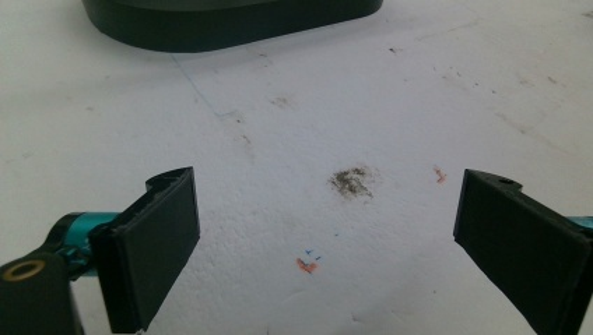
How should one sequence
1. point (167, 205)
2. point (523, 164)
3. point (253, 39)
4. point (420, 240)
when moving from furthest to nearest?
point (253, 39)
point (523, 164)
point (420, 240)
point (167, 205)

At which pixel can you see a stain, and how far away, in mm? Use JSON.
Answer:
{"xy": [354, 182], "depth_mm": 168}

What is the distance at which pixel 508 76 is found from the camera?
0.868 ft

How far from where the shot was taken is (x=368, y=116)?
20.5cm

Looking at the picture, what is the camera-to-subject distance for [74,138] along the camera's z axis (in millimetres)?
162

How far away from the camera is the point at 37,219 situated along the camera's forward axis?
13.2cm

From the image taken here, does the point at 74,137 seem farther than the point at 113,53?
No

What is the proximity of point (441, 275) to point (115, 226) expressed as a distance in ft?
0.447

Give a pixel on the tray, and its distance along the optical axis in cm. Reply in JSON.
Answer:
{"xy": [231, 21], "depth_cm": 21.9}

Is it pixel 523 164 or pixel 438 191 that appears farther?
pixel 523 164

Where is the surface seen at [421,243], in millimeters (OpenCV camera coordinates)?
(62, 38, 150)

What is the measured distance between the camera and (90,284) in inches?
4.01

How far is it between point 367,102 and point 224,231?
0.134 meters

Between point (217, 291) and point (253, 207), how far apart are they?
0.138 ft

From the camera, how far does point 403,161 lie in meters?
0.183

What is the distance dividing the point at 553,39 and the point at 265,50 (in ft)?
1.045

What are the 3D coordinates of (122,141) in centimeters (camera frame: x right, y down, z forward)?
(-9.5, -1.4, 16.5)

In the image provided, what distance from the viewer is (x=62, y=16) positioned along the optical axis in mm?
233

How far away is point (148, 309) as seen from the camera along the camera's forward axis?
6.7 centimetres
